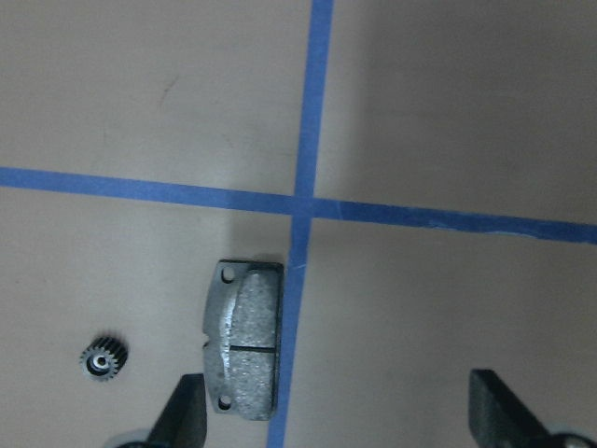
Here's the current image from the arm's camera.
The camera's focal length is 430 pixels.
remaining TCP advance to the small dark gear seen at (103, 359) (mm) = 74
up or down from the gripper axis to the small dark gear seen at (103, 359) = down
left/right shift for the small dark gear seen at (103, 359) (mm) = left by 122
